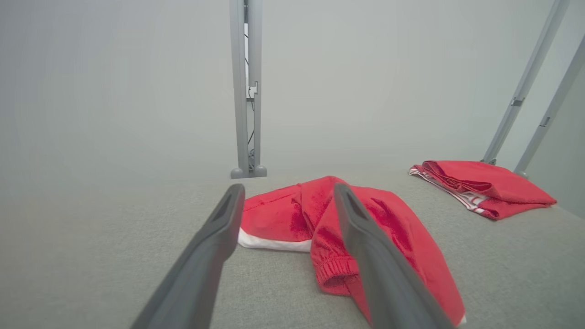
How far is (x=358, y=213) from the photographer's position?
0.09 meters

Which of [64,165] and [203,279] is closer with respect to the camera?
[203,279]

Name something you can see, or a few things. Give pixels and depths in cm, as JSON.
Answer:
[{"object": "garment", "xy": [274, 220], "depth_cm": 26.4}]

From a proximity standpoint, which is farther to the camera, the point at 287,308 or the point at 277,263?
the point at 277,263

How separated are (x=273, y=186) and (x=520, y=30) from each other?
0.98 m

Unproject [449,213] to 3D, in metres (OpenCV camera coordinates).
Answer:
(0.247, 0.061, 0.345)

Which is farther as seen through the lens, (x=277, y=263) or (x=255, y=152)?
(x=255, y=152)

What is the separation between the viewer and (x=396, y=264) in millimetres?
65

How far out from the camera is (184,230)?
0.916 feet

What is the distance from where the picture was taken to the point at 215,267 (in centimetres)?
7.1

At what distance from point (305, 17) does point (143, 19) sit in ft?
1.23

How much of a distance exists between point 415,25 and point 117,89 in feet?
2.66

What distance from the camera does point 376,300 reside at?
2.55 inches

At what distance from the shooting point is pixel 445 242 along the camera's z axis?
28.3 centimetres

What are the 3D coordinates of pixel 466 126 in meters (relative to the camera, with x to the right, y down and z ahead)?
(0.675, -0.183, 0.843)

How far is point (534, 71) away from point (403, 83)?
54.5 cm

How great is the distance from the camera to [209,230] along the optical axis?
3.03 inches

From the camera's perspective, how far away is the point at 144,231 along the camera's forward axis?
274 millimetres
